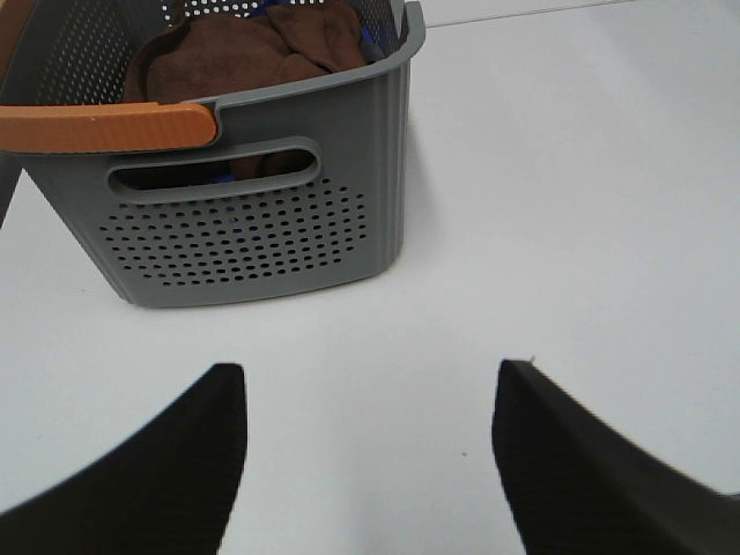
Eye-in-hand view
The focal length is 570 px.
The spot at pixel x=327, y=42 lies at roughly 19.9 inches from the camera.
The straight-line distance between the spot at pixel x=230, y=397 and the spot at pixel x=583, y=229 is 16.6 inches.
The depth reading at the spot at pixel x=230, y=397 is 4.1 inches.
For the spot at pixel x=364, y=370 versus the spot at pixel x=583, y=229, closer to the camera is the spot at pixel x=364, y=370.
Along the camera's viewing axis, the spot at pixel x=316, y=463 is 14.1 inches out.
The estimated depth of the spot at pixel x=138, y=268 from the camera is 15.4 inches.
